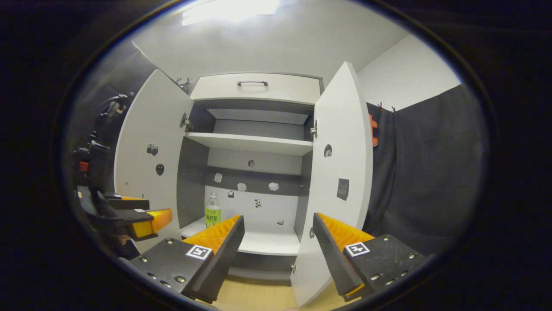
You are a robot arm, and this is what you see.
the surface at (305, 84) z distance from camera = 18.2 in
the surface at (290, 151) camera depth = 23.7 in
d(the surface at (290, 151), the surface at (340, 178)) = 14.8 in
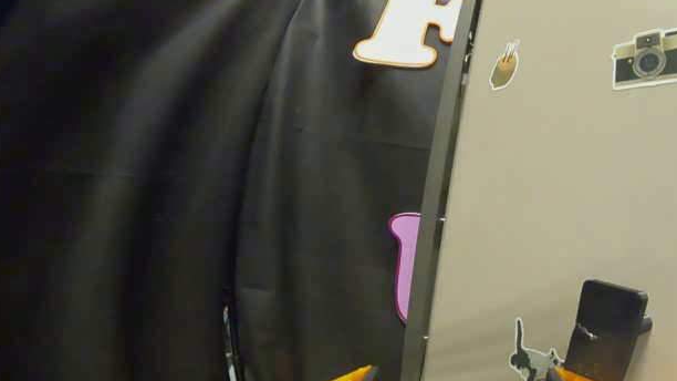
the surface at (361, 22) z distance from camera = 28.6 in
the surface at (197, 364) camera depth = 22.8 in
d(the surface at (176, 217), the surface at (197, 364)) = 12.3 in
